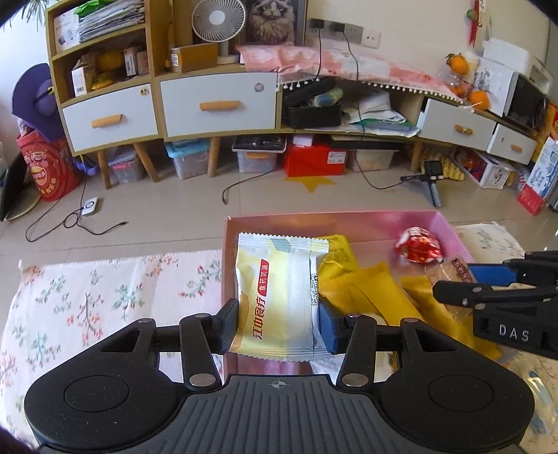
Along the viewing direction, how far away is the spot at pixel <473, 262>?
8.5 in
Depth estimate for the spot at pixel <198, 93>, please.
26.0 in
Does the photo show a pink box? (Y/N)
Y
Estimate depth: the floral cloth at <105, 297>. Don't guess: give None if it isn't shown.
8.5 in
